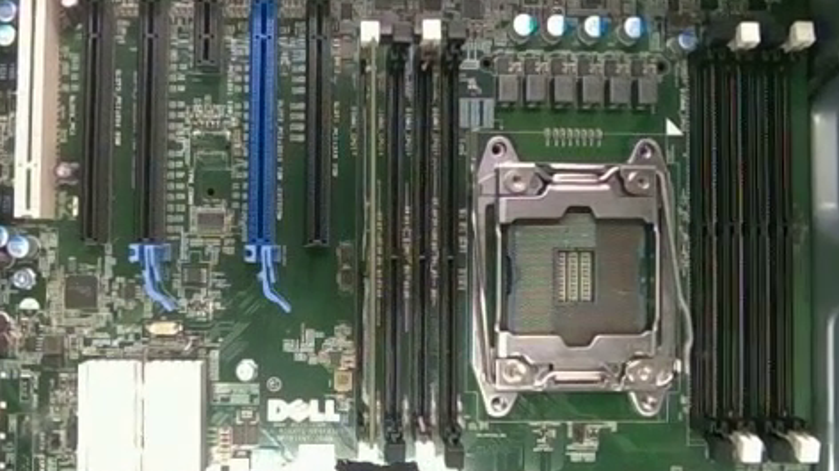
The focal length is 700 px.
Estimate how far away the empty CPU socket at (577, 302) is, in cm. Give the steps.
Actual span ≈ 8.3 cm
Edge pixels: (577, 164), (577, 390)
Span in pixels = 390 - 164 = 226 px
Depth = focal length × actual span / span in pixels = 700 × 8.3 / 226 = 25.7 cm
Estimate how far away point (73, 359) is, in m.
0.259
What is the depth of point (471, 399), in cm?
25.9
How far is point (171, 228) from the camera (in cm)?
26.1
